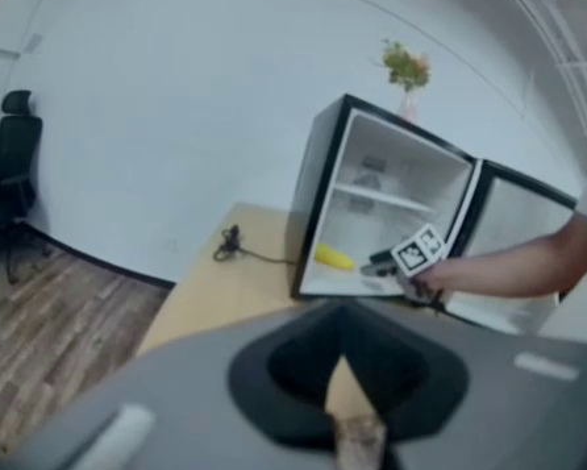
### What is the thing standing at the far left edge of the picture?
A black office chair

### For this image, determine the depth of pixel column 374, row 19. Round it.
about 67cm

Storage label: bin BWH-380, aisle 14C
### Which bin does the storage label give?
The label gives bin BWH-380.

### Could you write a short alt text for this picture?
A person's arm reaches toward an open mini fridge on a wooden table, holding a device with black-and-white markers.

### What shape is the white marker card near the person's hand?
Roughly rectangular

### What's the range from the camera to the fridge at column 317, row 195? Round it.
about 38cm

